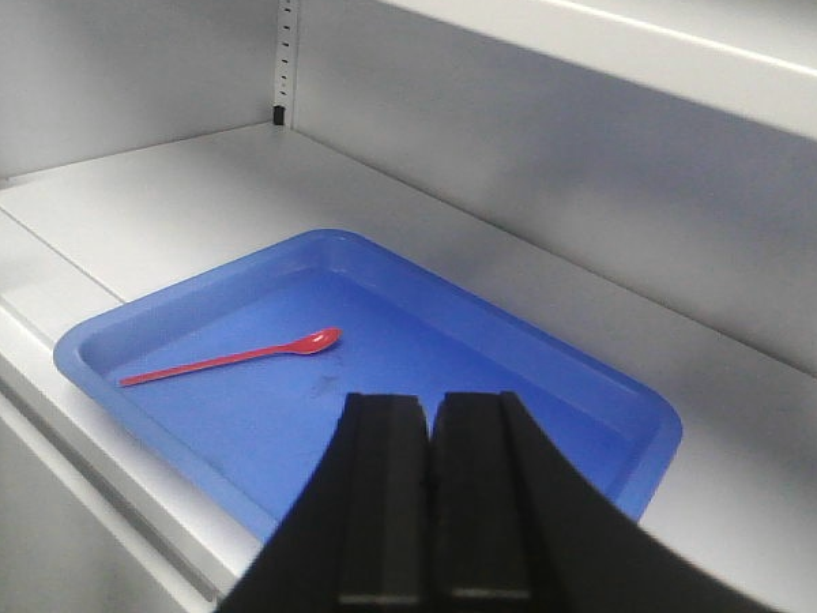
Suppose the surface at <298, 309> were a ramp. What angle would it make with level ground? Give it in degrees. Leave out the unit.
1
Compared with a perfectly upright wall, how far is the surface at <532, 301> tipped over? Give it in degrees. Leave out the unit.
90
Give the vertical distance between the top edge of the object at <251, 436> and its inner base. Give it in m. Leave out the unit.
0.031
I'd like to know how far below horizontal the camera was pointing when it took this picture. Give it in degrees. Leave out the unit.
34
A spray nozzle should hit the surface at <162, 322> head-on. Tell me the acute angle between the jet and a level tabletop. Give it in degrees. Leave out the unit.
18
